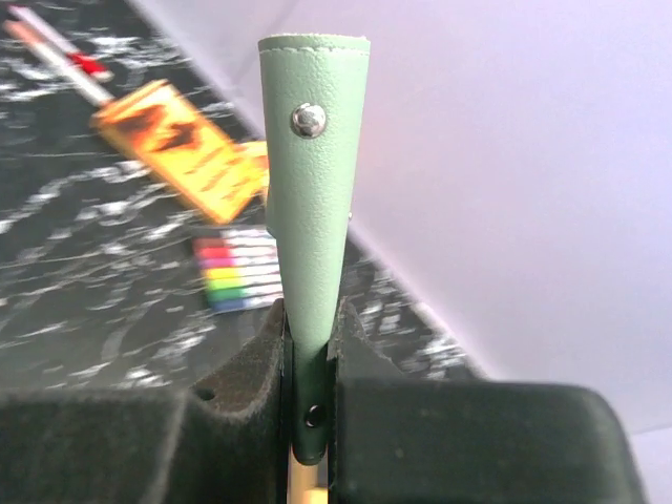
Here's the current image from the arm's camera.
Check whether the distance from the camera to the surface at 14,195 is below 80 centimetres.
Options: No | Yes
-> Yes
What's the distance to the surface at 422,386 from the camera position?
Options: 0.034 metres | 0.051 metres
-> 0.034 metres
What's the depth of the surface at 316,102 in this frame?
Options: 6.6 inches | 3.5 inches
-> 3.5 inches
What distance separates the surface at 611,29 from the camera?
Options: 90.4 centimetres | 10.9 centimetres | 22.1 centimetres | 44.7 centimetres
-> 44.7 centimetres
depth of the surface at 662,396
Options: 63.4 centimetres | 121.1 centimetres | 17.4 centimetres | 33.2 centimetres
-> 63.4 centimetres
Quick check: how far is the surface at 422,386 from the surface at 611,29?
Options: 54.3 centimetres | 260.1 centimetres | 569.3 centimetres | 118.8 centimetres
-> 54.3 centimetres
